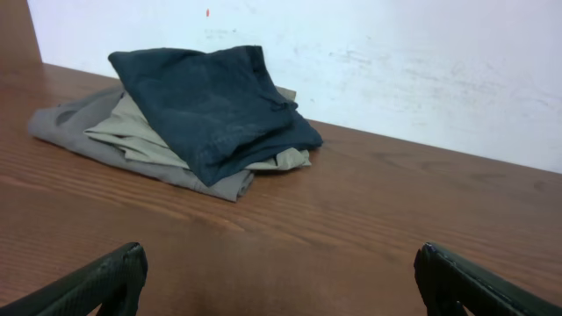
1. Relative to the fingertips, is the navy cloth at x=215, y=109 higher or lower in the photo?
Higher.
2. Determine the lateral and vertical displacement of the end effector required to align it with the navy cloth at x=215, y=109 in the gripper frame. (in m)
Left 0.097 m, down 0.045 m.
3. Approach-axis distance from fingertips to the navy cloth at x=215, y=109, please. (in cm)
Approximately 33.0 cm.
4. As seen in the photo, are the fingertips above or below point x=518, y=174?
Below.
